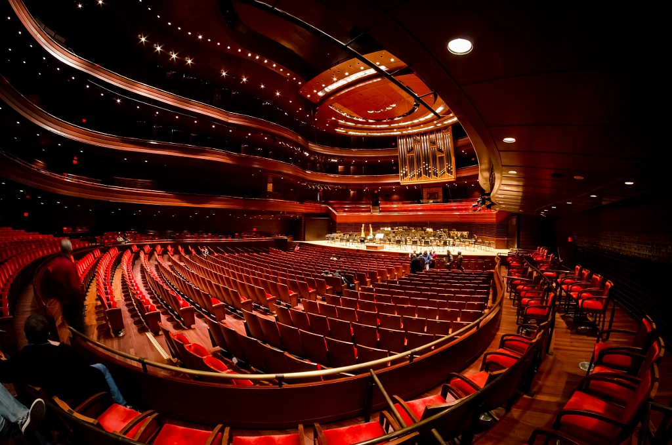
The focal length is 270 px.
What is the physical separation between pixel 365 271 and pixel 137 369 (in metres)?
6.20

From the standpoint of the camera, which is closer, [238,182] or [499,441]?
[499,441]

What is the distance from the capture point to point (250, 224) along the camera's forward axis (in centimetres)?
2005

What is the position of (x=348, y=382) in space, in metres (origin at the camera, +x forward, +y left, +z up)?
(2.33, -0.10, -1.37)

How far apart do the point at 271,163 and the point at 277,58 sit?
5.92 metres

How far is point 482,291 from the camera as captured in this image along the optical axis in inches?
226

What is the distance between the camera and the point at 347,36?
1167 cm

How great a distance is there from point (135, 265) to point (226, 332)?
9515 mm

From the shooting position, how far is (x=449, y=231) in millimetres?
16906

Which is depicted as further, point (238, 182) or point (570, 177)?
point (238, 182)

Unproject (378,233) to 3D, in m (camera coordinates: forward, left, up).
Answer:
(17.72, -2.75, -0.75)

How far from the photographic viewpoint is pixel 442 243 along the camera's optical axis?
47.4 feet

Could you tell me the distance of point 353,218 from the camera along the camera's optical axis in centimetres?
2061

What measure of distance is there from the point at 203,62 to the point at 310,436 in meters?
18.9

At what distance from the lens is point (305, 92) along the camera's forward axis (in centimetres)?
1698

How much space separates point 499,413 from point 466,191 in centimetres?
2179

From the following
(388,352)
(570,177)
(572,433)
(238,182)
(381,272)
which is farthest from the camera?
(238,182)

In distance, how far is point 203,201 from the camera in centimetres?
1586

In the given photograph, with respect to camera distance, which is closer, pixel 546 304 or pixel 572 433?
pixel 572 433

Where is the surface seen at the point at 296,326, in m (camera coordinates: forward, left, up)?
(4.22, 0.61, -1.61)

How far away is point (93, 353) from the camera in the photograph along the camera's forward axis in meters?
2.50

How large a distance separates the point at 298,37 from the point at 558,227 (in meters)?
15.2

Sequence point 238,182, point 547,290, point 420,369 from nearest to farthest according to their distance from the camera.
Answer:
point 420,369, point 547,290, point 238,182
